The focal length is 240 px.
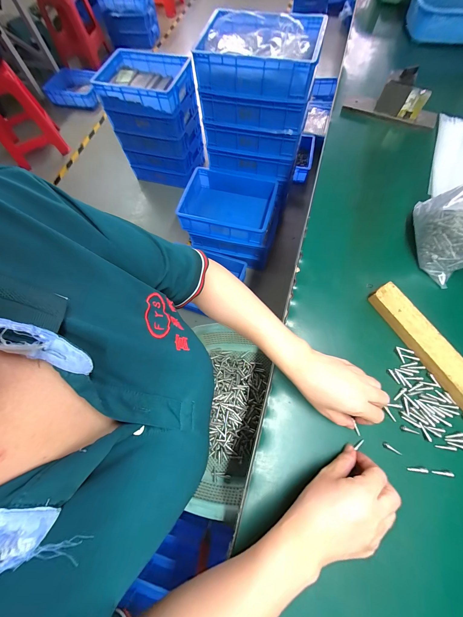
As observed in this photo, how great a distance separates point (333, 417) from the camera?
314 mm

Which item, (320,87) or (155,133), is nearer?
(155,133)

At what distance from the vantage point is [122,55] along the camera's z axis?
113.8 centimetres

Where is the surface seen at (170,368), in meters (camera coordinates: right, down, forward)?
(-0.059, 0.059, 0.232)

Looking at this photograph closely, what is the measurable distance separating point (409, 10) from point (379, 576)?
1316mm

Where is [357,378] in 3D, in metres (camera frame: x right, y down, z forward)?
(0.160, 0.089, 0.301)

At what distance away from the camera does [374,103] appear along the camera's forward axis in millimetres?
550

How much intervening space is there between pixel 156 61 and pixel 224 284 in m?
1.487

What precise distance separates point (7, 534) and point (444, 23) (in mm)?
1264

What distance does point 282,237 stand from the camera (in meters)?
1.365

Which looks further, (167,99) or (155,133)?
(155,133)

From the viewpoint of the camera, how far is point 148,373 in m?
0.216

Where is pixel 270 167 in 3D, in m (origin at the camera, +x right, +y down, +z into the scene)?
(0.173, -0.627, 1.058)

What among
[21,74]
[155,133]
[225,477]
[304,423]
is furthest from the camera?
[21,74]

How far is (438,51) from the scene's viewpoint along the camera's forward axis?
2.185 feet

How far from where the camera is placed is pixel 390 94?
0.525 m

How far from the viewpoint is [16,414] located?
0.146m

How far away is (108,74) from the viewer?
3.767 feet

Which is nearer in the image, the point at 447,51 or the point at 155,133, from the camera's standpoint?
the point at 447,51

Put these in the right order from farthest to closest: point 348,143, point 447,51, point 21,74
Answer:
point 21,74 → point 447,51 → point 348,143

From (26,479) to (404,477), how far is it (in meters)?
0.406

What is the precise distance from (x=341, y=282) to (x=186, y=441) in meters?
0.360

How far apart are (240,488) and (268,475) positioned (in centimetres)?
14.2
